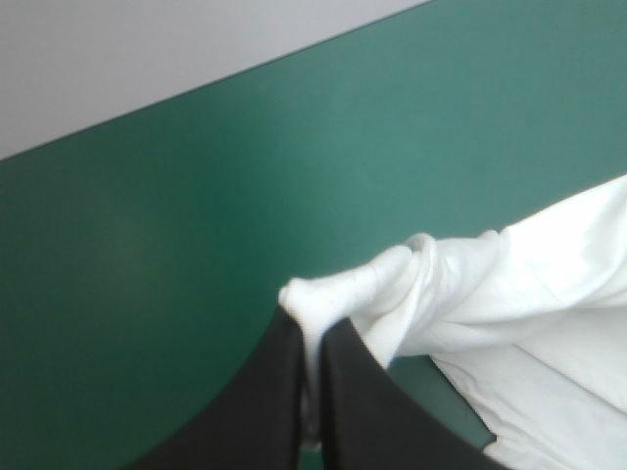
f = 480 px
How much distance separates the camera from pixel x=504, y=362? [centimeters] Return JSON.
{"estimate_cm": 36}
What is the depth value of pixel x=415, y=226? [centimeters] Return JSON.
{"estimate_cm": 41}
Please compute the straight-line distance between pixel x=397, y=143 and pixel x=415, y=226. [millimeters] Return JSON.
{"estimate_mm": 82}
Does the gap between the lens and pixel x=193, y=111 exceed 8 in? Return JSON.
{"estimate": true}
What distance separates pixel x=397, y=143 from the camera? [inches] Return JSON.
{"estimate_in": 17}
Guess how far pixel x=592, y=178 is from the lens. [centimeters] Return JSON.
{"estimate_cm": 40}
